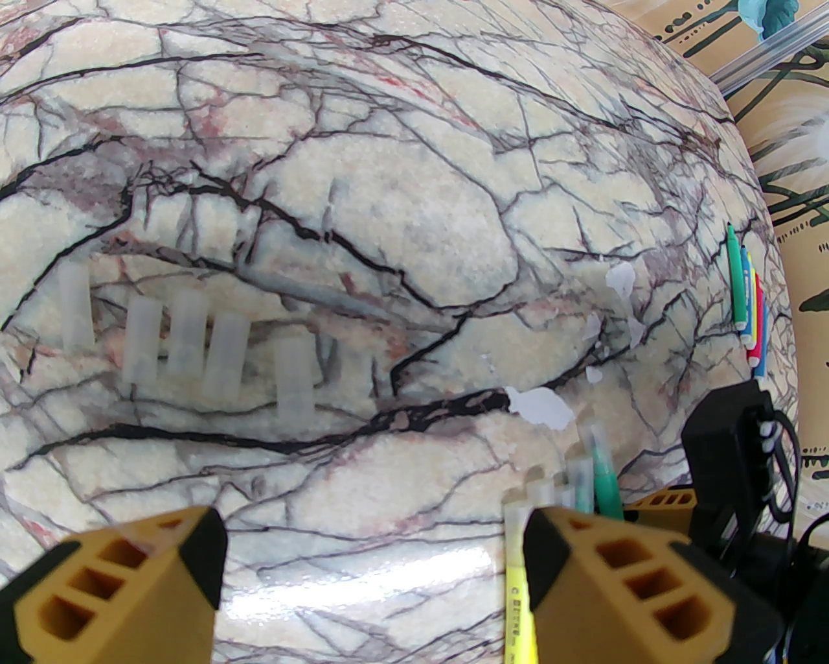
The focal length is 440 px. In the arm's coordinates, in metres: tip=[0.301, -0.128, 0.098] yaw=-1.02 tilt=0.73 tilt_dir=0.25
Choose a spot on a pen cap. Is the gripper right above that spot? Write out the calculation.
Pen cap: at (516, 513)
Spot straight below the gripper: (299, 469)
Error right in the picture ≈ 0.109 m
Error up in the picture ≈ -0.031 m
Picture right, in the arm's axes = (cos(yaw), sin(yaw)) = (cos(-1.02), sin(-1.02)) = (0.523, -0.852)
Picture up, in the arm's axes = (-sin(yaw), cos(yaw)) = (0.852, 0.523)
Move = error right · picture right + error up · picture up = 0.109 · (0.523, -0.852) + (-0.031) · (0.852, 0.523) = (0.031, -0.109) m
Target = tip + move = (0.301, -0.128) + (0.031, -0.109) = (0.332, -0.237) m
Length of the move = √(0.031² + (-0.109)²) = 0.113 m
Lined up (within 0.02 m)? 0.113 ≥ 0.02, so no
